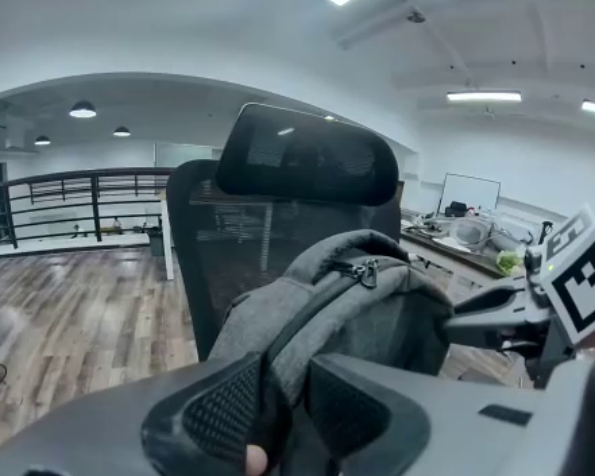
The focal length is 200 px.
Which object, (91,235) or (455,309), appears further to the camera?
(91,235)

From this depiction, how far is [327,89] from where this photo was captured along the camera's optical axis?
9.759 ft

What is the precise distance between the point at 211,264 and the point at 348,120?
3952mm

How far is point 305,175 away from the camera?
360mm

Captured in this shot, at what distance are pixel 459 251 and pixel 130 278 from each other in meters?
2.441

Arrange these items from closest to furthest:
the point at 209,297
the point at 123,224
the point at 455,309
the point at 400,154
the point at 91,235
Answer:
the point at 455,309, the point at 209,297, the point at 91,235, the point at 123,224, the point at 400,154

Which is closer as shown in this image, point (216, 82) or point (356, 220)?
point (356, 220)

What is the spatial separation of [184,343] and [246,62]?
326.8cm

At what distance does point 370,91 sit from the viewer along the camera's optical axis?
340.3 cm

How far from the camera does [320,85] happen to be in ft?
9.492

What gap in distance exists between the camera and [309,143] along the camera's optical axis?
35.0 centimetres

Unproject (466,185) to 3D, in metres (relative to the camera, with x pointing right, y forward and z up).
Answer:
(3.613, 3.693, 1.158)

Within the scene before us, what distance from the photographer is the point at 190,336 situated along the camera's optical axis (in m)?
1.097

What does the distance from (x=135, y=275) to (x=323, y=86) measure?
12.176 feet

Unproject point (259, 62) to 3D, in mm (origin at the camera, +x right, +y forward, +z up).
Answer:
(-475, 2333, 2457)

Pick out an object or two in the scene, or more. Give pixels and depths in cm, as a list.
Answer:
- headrest (308, 159): 35.4 cm

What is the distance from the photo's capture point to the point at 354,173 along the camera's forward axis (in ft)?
1.286

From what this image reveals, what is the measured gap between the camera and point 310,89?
112.00 inches
